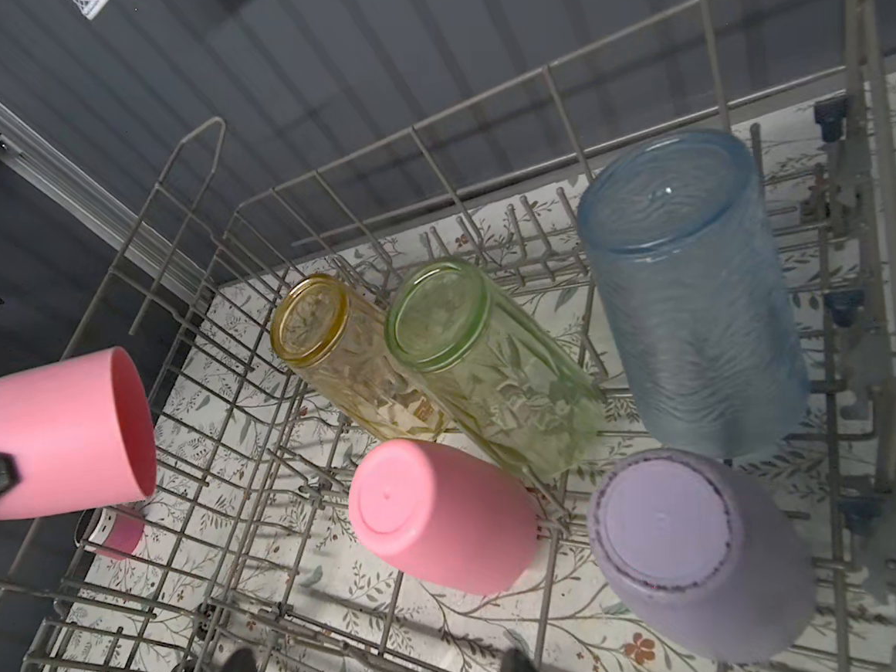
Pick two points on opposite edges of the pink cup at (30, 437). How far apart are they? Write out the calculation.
Actual size ≈ 7.3 cm
Opposite edges: (14, 374), (51, 515)
Apparent size = √((51 − 14)² + (515 − 374)²) = 146 px
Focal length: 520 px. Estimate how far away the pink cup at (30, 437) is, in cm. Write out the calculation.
Depth = focal length × actual size / apparent size = 520 × 7.3 / 146 = 26.0 cm
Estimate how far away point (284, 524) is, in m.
0.510
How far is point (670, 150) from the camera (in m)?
0.218
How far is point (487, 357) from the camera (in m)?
0.251
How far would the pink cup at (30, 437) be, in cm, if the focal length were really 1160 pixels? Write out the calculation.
Depth = focal length × actual size / apparent size = 1160 × 7.3 / 146 = 58.0 cm
